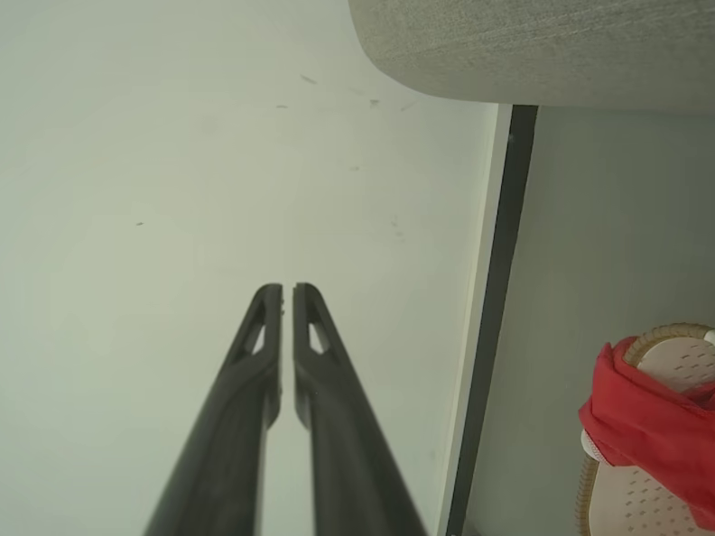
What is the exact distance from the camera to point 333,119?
612 millimetres

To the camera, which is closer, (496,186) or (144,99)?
(144,99)

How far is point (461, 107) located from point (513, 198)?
171mm

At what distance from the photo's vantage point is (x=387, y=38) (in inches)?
14.49

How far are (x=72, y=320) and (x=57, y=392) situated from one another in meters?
0.144

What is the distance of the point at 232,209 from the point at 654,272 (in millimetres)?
535

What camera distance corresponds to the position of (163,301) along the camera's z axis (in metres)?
0.652

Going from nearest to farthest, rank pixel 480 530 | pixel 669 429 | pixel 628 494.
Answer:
pixel 669 429 < pixel 628 494 < pixel 480 530

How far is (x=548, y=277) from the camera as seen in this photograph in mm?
696

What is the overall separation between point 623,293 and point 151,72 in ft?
2.132

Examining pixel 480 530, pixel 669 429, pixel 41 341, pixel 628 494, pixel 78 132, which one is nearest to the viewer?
pixel 669 429

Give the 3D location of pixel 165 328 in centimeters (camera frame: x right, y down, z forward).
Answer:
(-30.8, 9.7, 66.9)

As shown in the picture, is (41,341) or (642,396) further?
(41,341)

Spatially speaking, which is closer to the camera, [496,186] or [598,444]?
[598,444]

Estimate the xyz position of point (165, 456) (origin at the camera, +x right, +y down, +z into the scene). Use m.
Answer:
(-0.359, 0.354, 0.770)

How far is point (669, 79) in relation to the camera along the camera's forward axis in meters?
0.199

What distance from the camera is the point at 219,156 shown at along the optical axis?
59.1 centimetres

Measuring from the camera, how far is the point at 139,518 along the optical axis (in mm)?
810

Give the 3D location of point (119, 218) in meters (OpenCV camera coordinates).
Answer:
(-0.337, -0.071, 0.587)

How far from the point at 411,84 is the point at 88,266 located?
1.661 feet

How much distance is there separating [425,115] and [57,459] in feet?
2.809

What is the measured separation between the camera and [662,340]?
1.226ft

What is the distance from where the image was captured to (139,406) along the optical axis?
28.14 inches
